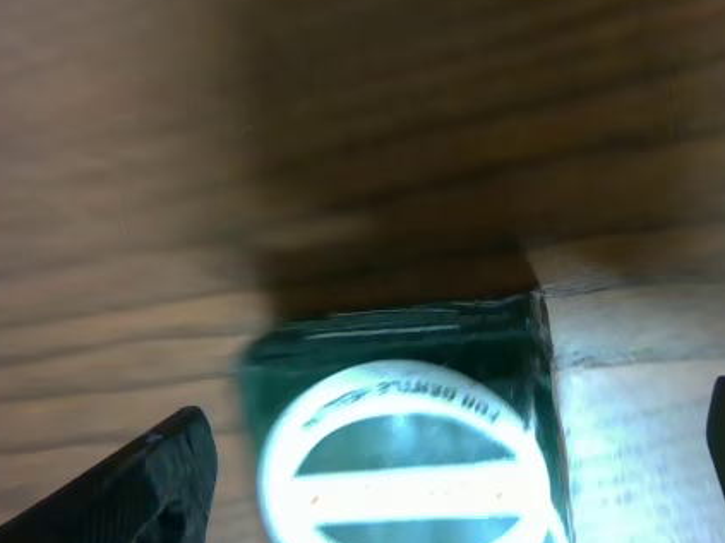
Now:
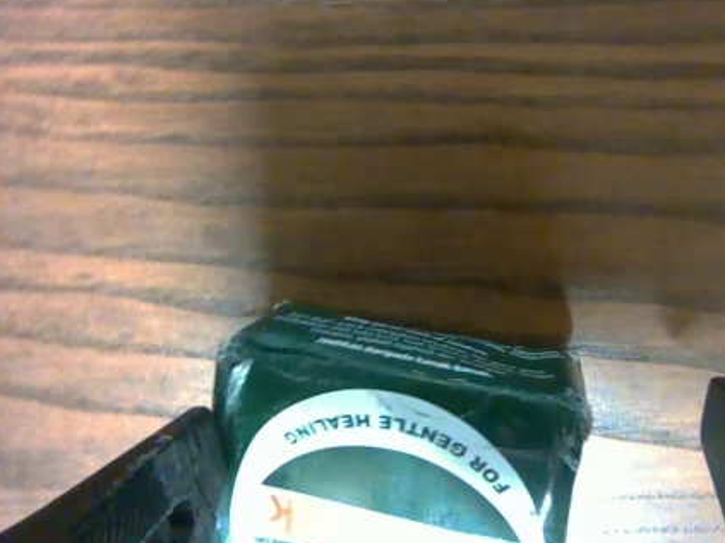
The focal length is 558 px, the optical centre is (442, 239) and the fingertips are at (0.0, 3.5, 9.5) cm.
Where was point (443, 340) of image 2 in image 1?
[418, 309]
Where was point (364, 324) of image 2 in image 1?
[350, 315]
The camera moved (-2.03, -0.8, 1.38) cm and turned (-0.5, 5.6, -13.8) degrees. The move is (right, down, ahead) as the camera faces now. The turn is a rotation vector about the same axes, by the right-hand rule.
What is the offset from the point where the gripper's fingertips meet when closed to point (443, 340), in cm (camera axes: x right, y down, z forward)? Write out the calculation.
Match in image 1: (418, 309)
Lens distortion: small
With the camera's turn undone = (418, 309) rotated by (0.5, -5.6, 13.8) degrees = (348, 290)
Parallax in x = 348 - 443 = -95 px
Pixels from centre = 348 - 442 = -94 px
Depth = (focal length * move right - pixels from centre * move ahead) / parallax = (558 * (-2.03) - (-94) * 1.38) / (-95) = (-1132.74 - (-129.72)) / (-95) = -1003.02 / (-95) = 10.6 cm
Right of the camera = (x - centre x) * depth / focal length = (443 - 442) * 10.6 / 558 = 0.0 cm
Down from the camera = (y - centre y) * depth / focal length = (340 - 239) * 10.6 / 558 = 1.9 cm
Offset = (right, down, depth) - fingertips = (0.0, 1.9, 10.6) - (0.0, 3.5, 9.5) = (0.0, -1.6, 1.1) cm
Would the fingertips close on that exact spot? no
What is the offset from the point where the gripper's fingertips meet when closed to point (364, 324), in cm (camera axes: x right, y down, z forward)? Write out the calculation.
Match in image 1: (350, 315)
Lens distortion: small
With the camera's turn undone = (350, 315) rotated by (0.5, -5.6, 13.8) degrees = (278, 280)
Parallax in x = 278 - 364 = -86 px
Pixels from centre = 278 - 442 = -164 px
Depth = (focal length * move right - pixels from centre * move ahead) / parallax = (558 * (-2.03) - (-164) * 1.38) / (-86) = (-1132.74 - (-226.32)) / (-86) = -906.42 / (-86) = 10.5 cm
Right of the camera = (x - centre x) * depth / focal length = (364 - 442) * 10.5 / 558 = -1.5 cm
Down from the camera = (y - centre y) * depth / focal length = (324 - 239) * 10.5 / 558 = 1.6 cm
Offset = (right, down, depth) - fingertips = (-1.5, 1.6, 10.5) - (0.0, 3.5, 9.5) = (-1.5, -1.9, 1.0) cm
Would the fingertips close on that exact spot? no
